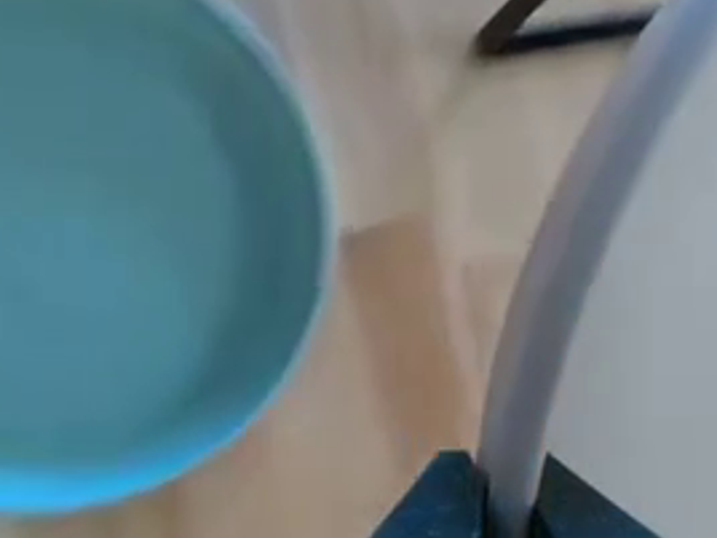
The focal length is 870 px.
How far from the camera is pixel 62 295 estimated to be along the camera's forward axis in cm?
30.1

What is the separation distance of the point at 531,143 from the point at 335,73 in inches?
3.24

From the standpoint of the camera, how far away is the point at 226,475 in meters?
0.309

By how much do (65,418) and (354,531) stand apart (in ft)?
0.361

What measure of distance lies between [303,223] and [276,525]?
0.359 ft

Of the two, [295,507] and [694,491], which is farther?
[295,507]

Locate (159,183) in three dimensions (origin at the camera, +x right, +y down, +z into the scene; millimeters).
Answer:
(-69, -29, 312)

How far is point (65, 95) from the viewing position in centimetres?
30.7

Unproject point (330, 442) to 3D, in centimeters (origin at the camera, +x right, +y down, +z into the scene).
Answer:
(-1.0, 6.5, 31.9)

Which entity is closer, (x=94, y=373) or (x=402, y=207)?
(x=94, y=373)

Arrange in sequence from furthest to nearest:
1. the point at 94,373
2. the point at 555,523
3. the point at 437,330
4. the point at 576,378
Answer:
the point at 437,330, the point at 94,373, the point at 576,378, the point at 555,523

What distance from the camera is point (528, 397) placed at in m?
0.088

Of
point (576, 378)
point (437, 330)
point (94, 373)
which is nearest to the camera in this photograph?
point (576, 378)

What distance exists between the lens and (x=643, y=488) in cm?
12.3

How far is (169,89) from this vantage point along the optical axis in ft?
1.035

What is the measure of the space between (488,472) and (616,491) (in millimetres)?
37

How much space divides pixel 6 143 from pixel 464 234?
0.544ft

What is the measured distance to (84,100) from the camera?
309mm

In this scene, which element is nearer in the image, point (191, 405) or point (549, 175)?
point (191, 405)

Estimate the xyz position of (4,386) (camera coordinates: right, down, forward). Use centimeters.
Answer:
(-11.7, 4.0, 29.3)

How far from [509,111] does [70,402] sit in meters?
0.198

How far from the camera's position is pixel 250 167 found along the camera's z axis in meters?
0.317

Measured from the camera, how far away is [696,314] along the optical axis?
120 mm
